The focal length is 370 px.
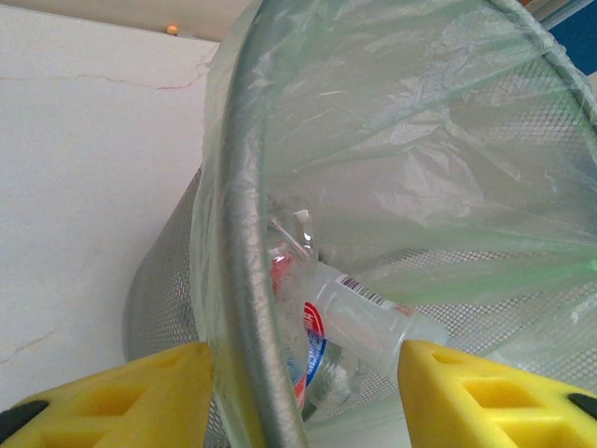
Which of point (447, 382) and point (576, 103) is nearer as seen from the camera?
point (447, 382)

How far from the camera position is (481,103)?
21.3 centimetres

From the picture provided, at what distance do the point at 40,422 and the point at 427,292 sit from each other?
263 millimetres

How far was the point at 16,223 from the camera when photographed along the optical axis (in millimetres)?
273

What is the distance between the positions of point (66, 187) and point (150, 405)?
0.971 feet

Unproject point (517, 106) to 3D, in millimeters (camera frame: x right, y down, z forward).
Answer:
(127, -68, 212)

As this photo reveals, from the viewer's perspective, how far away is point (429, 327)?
25.5 cm

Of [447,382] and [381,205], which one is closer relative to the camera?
[447,382]

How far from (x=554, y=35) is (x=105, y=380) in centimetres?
75.2

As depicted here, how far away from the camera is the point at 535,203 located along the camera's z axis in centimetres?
23.3

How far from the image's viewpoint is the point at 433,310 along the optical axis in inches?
10.86

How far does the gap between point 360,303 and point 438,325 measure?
5.7cm

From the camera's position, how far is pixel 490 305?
0.825 ft

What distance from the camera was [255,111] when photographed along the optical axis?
8.1cm

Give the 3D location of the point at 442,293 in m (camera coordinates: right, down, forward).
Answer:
(0.107, 0.052, 0.273)

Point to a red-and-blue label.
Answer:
[315,351]

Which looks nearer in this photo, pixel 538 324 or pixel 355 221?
pixel 538 324

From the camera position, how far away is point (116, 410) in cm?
7.2
